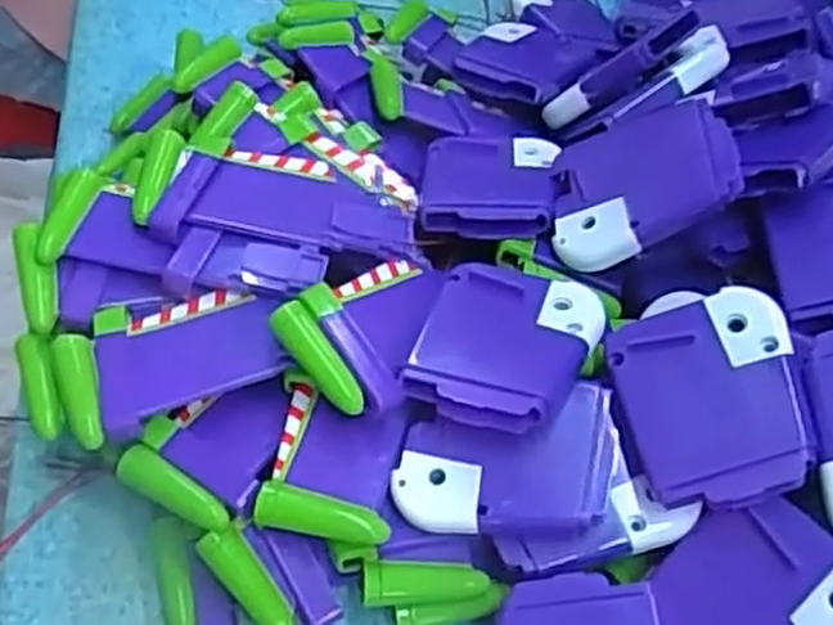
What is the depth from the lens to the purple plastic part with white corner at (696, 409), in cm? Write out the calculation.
Opposite edges: (693, 301), (739, 503)
Actual size parallel to the image plane ≈ 6.0 cm
Apparent size = √((739 − 693)² + (503 − 301)²) = 207 px
Focal length ≈ 890 px
Distance = focal length × actual size ÷ apparent size = 890 × 6.0 ÷ 207 = 25.8 cm
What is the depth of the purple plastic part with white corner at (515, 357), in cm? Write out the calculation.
Opposite edges: (539, 277), (470, 425)
Actual size parallel to the image plane ≈ 5.0 cm
Apparent size = √((539 − 470)² + (425 − 277)²) = 163 px
Distance = focal length × actual size ÷ apparent size = 890 × 5.0 ÷ 163 = 27.3 cm
